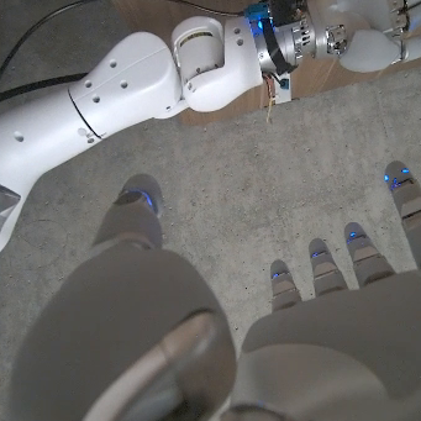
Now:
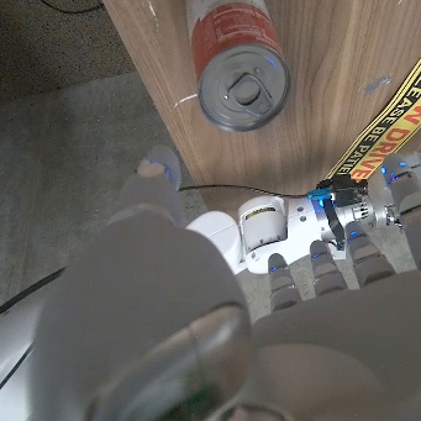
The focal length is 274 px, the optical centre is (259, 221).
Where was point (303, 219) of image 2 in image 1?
[240, 42]
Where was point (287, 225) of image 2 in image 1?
[223, 51]
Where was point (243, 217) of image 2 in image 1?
[178, 44]
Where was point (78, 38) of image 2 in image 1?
out of view
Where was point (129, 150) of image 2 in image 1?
out of view
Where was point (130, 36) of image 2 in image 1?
out of view
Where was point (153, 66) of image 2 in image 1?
out of view
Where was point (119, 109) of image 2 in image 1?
out of view
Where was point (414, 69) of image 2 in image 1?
out of view
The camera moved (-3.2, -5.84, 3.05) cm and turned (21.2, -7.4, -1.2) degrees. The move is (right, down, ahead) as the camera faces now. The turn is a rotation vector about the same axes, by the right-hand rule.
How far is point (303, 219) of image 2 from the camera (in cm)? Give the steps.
Same point in image 1: (240, 42)
Lens distortion: small, but non-square pixels can throw off triangulation
Depth ≈ 34.7 cm
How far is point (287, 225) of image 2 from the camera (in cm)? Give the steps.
Same point in image 1: (223, 51)
Lens distortion: small, but non-square pixels can throw off triangulation
Depth ≈ 35.1 cm
